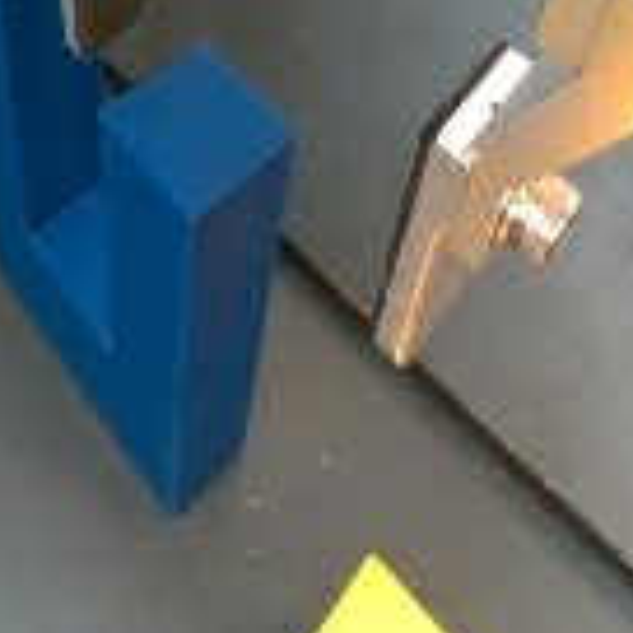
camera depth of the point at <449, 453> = 24.9 centimetres
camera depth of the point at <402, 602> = 18.1 centimetres
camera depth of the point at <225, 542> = 21.8 centimetres
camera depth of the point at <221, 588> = 21.1 centimetres
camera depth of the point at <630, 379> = 23.3 centimetres
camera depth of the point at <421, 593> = 22.4 centimetres
